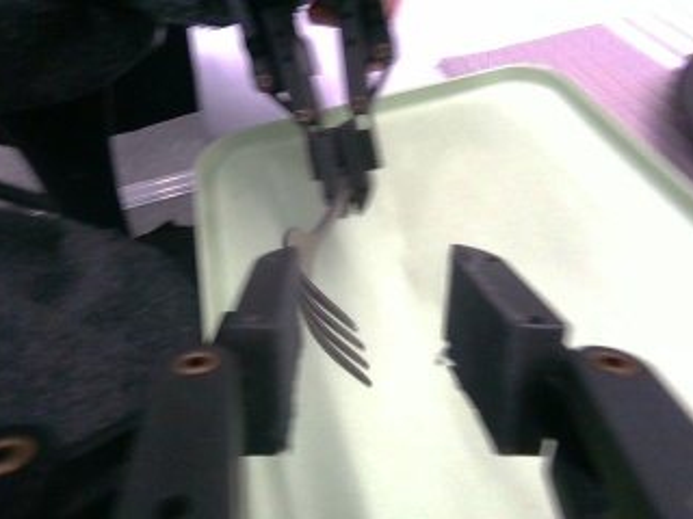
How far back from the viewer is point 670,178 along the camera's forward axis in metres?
0.265

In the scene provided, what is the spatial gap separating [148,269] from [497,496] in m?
0.243

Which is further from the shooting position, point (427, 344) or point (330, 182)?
point (427, 344)

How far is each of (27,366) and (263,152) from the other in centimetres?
19.7

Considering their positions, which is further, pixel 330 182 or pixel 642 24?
pixel 642 24

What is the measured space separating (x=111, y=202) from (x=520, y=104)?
0.393 meters

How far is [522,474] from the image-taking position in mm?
188

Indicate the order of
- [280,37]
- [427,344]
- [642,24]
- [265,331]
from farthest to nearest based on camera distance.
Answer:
[642,24], [427,344], [280,37], [265,331]

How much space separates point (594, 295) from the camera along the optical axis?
23.4 cm

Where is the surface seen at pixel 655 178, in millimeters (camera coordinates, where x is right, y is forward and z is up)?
(176, 272, 46)

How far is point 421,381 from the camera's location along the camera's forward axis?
8.50 inches

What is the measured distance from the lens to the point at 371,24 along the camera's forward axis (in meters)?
0.189

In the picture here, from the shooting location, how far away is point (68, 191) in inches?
17.49

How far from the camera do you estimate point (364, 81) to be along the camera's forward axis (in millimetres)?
195

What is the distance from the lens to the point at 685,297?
228 millimetres

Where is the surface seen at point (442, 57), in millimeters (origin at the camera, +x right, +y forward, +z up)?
(79, 389, 167)

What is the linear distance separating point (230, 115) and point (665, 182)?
0.297 m

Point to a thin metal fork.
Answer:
(336,318)
